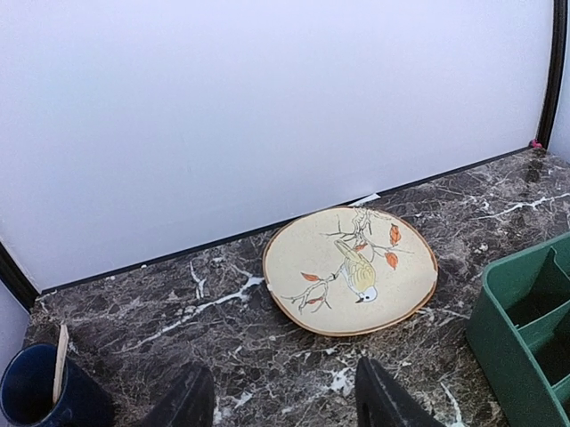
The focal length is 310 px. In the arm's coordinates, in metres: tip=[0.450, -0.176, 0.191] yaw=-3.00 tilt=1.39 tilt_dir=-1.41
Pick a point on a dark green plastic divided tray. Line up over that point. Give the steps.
Dark green plastic divided tray: at (533, 295)
Spot straight below the gripper: below the image
Gap right in the image ≈ 0.273 m
Gap up in the image ≈ 0.115 m
Image right, in the arm's axes = (cos(yaw), sin(yaw)) = (cos(-3.00), sin(-3.00)) = (-0.990, -0.141)
Image up, in the arm's axes = (-sin(yaw), cos(yaw)) = (0.141, -0.990)
Move = gap right × image right + gap up × image up = 0.273 × (-0.990, -0.141) + 0.115 × (0.141, -0.990) = (-0.254, -0.152) m
Target = tip + move = (0.450, -0.176) + (-0.254, -0.152) = (0.196, -0.328) m
Length of the move = √((-0.254)² + (-0.152)²) = 0.296 m
Already lined up (within 0.02 m)? 0.296 ≥ 0.02, so no
